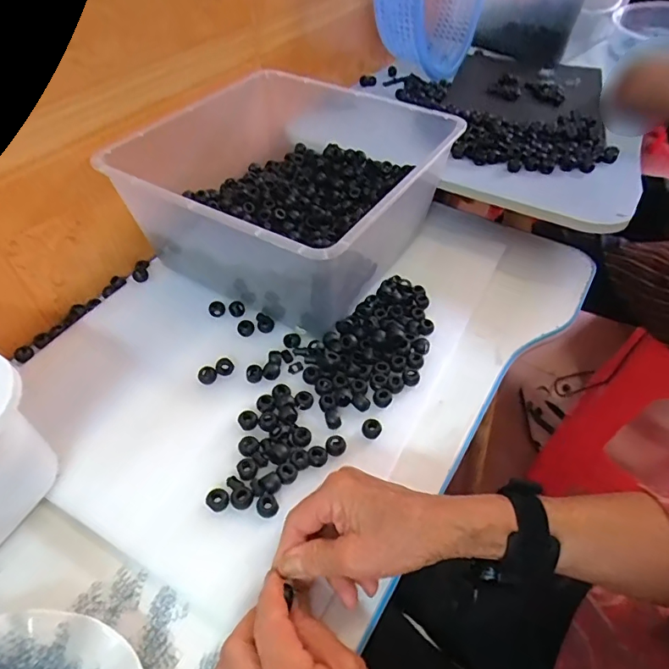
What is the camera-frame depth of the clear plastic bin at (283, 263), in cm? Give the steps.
Edges: (97, 153), (385, 275)
True size across the view ≈ 37.0 cm
Apparent size = √((385 − 97)² + (275 − 153)²) = 313 px
Focal length ≈ 470 px
Distance = focal length × true size / apparent size = 470 × 37.0 / 313 = 55.6 cm
